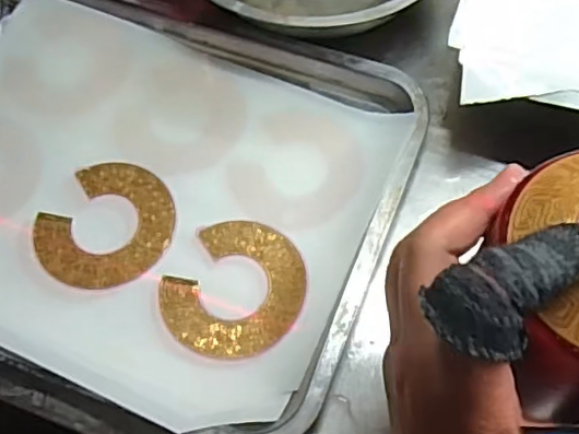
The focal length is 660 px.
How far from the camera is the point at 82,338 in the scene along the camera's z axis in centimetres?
36.9

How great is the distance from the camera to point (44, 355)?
0.359 metres

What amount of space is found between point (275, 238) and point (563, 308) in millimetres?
225

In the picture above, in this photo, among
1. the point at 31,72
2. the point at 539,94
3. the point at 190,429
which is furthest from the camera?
the point at 31,72

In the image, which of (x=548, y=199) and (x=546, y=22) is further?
(x=546, y=22)

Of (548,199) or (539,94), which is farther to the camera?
(539,94)

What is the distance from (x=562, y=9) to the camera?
1.285ft

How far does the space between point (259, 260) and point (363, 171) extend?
0.086 meters

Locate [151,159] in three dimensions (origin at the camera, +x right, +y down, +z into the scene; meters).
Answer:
(-0.087, -0.036, 0.434)

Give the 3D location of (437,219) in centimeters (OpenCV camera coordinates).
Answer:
(5.3, 0.1, 22.7)

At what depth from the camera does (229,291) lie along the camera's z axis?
38.6 cm

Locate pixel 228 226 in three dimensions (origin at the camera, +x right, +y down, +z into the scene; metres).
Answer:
(-0.036, 0.007, 0.406)

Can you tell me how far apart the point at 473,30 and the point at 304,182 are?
0.136 m

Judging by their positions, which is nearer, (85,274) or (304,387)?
(304,387)

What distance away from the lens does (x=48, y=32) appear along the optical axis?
478 mm

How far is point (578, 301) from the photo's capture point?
191mm

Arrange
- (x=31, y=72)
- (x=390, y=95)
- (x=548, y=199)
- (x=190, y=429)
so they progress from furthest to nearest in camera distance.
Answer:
(x=31, y=72), (x=390, y=95), (x=190, y=429), (x=548, y=199)

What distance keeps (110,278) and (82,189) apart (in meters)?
0.066

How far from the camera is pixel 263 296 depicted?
384 millimetres

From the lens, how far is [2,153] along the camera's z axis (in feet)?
1.458

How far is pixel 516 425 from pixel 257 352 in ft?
0.632

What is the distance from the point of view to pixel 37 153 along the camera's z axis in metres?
0.442

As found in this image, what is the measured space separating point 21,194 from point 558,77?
13.18 inches
